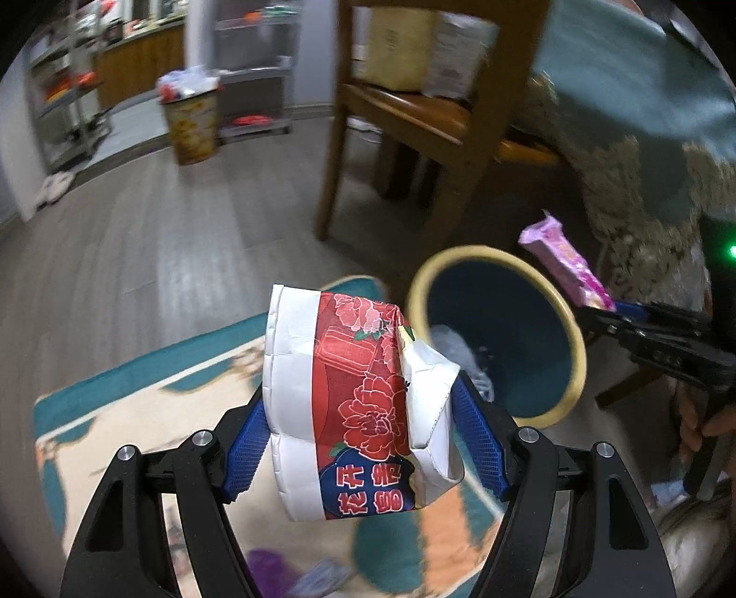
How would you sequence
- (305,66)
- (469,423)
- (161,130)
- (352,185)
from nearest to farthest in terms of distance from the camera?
1. (469,423)
2. (352,185)
3. (305,66)
4. (161,130)

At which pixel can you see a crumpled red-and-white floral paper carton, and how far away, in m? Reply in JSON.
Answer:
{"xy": [353, 409], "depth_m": 0.097}

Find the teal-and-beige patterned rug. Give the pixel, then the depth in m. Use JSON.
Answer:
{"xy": [146, 371], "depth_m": 0.237}

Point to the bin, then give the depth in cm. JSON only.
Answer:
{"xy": [573, 334], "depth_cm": 33.0}

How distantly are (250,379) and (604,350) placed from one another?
37.18 inches

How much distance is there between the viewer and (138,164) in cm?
89.3

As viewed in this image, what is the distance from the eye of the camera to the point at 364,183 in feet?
3.055

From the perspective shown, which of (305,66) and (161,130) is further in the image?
(161,130)

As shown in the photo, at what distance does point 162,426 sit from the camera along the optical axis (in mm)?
213

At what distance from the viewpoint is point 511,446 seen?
68mm

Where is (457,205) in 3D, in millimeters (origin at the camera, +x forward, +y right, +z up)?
(350, 117, 122)

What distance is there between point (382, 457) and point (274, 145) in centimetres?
124.2

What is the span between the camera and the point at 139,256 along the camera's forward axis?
0.607 m

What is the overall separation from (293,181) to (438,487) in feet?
3.130

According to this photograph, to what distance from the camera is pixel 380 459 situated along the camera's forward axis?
96mm

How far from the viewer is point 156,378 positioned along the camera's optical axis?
23.8 centimetres

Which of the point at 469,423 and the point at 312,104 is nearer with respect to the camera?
the point at 469,423

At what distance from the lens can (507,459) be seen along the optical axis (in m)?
0.064

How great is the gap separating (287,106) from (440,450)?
1.441 meters

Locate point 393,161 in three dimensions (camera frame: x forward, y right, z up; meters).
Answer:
(0.761, 0.072, 0.396)
